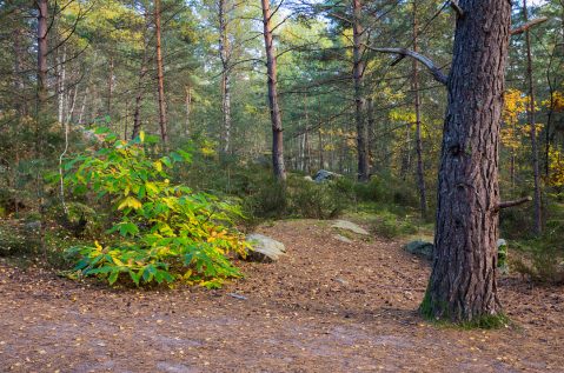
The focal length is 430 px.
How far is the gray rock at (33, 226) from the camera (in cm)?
600.6
